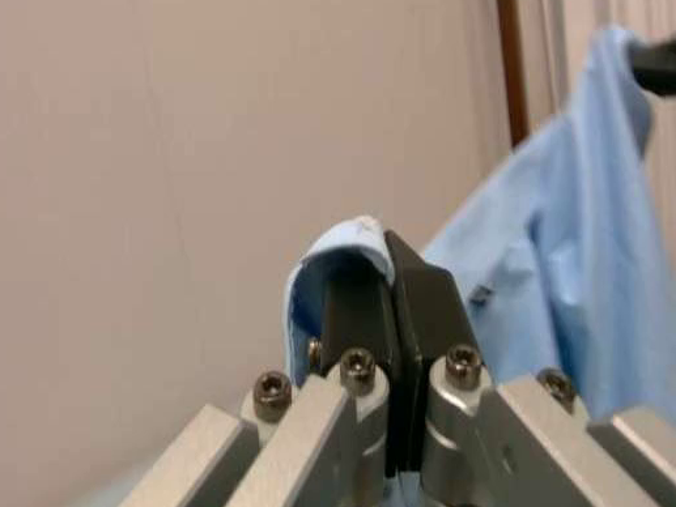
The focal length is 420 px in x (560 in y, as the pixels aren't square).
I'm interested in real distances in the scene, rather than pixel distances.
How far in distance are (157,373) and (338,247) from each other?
0.534m

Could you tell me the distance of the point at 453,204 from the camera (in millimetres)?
967

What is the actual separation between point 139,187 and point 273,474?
1.866ft

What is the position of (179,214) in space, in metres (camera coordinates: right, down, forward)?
(-0.224, -0.041, 0.600)

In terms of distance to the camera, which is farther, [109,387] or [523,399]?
[109,387]

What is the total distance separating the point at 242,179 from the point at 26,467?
38.7 centimetres

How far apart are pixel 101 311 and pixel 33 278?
0.078 metres

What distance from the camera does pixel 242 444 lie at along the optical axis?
0.076 m

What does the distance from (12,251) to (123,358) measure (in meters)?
0.156

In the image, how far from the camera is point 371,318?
10.7cm

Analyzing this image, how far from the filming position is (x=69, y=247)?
51.2cm

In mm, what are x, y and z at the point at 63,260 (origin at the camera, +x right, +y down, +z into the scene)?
(-331, 7, 507)

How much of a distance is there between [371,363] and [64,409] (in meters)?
0.552

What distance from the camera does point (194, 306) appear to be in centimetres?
61.4

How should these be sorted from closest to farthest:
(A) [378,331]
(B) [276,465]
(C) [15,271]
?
(B) [276,465] < (A) [378,331] < (C) [15,271]

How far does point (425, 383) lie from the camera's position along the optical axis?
0.316 feet

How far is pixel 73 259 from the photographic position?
514 millimetres

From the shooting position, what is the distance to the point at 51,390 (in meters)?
0.499

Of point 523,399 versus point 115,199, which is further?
point 115,199

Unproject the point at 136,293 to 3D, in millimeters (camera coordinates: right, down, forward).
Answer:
(-269, 40, 562)

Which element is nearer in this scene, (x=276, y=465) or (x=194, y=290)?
(x=276, y=465)

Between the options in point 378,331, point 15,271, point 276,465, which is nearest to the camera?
point 276,465

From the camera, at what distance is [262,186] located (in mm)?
679
